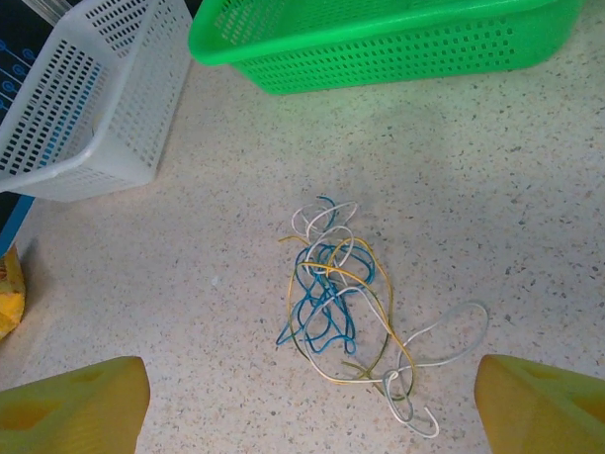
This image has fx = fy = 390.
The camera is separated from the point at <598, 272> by 232 mm.
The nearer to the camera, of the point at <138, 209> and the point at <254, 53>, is the point at <254, 53>.
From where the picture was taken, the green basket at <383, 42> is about 307 mm away.
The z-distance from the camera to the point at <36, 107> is 576 mm.
